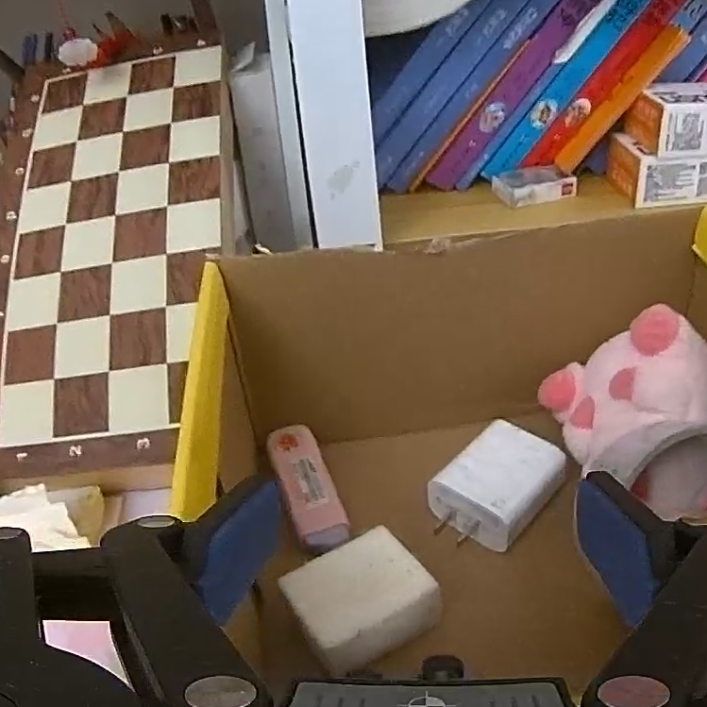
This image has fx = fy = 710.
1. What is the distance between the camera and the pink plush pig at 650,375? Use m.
Its depth is about 0.291 m.
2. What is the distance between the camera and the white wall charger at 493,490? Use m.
Its depth is about 0.300 m.
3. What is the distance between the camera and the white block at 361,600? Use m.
Its depth is about 0.253 m.
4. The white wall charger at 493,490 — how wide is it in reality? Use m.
Best guess: 0.056 m.
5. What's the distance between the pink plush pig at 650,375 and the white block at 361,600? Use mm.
roughly 151 mm
